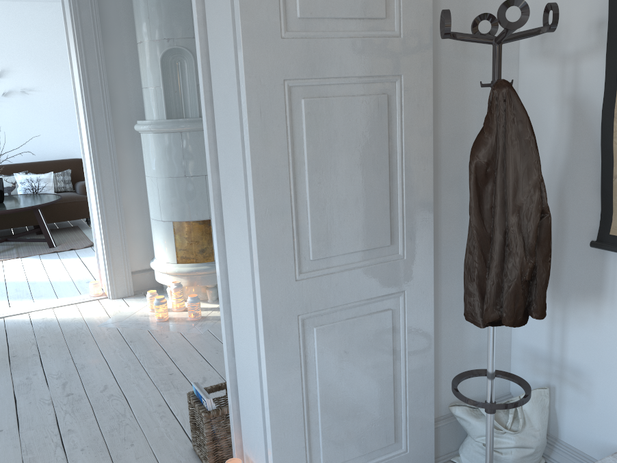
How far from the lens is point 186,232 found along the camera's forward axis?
170 inches

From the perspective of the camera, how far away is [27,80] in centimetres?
774

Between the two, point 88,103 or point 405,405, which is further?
point 88,103

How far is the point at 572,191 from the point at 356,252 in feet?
2.68

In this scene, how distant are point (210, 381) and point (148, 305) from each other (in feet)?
4.35

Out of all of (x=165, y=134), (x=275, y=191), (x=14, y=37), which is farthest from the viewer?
(x=14, y=37)

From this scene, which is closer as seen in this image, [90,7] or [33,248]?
[90,7]

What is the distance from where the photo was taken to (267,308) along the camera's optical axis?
1847 mm

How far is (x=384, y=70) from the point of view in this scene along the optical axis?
6.26ft

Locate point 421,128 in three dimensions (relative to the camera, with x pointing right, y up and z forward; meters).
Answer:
(0.37, 0.34, 2.01)

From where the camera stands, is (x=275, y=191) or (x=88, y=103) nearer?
(x=275, y=191)

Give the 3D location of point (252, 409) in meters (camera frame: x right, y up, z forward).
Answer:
(-0.20, -0.62, 2.09)

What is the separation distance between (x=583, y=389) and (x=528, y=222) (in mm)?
869

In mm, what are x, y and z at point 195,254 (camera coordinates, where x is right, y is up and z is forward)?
(-818, -168, 4366)

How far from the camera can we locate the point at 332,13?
5.87 feet

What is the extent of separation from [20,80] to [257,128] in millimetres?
7113

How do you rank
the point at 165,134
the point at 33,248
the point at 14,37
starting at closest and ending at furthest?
the point at 165,134 < the point at 33,248 < the point at 14,37

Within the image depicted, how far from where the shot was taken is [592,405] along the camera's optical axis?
2205 mm

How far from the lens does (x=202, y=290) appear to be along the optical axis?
14.8ft

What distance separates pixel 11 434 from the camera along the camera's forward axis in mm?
2764

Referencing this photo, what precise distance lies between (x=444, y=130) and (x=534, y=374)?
1052 millimetres

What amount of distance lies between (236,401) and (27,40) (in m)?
7.02

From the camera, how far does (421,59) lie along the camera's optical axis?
6.45 feet
